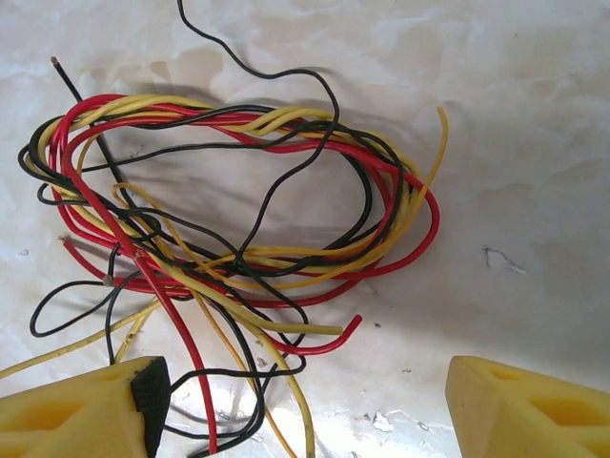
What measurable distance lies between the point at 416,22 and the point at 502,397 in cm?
14.5

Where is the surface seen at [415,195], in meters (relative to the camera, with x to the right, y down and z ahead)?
(0.042, -0.015, 0.144)

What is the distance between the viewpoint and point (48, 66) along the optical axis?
201mm

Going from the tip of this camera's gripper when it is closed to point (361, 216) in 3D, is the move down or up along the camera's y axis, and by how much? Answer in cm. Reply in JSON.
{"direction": "up", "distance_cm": 4.2}

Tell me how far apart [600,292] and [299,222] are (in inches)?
4.52

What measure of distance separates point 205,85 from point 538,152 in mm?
145

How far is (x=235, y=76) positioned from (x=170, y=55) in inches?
1.50

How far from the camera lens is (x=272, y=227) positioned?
164 millimetres

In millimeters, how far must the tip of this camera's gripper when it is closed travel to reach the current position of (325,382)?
67

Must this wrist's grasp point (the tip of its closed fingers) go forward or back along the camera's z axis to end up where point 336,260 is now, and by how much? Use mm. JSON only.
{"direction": "forward", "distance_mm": 49}

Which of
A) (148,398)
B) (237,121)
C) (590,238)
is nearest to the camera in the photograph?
(148,398)

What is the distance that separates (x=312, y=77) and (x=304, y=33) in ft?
0.068

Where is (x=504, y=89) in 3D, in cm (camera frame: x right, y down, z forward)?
(7.7, -5.6, 14.4)

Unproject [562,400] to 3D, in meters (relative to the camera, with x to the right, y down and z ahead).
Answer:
(0.049, 0.032, 0.070)

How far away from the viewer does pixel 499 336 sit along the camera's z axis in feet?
0.459

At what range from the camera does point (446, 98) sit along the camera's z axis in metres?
0.149

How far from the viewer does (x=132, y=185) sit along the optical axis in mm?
180

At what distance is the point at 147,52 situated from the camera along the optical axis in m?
0.185

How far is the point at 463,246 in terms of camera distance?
145mm

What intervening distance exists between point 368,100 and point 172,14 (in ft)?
0.356

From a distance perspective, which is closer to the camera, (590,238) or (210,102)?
(590,238)

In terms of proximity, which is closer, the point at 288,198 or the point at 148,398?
the point at 148,398

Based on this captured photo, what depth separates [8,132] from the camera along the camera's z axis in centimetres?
20.5

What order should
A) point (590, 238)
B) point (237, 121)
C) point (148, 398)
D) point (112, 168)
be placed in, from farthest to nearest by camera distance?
point (112, 168) > point (237, 121) > point (590, 238) > point (148, 398)

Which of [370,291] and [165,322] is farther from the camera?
[165,322]

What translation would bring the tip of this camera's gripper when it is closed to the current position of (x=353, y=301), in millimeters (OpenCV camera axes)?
(19, -7, 61)

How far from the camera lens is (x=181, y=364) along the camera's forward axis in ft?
0.562
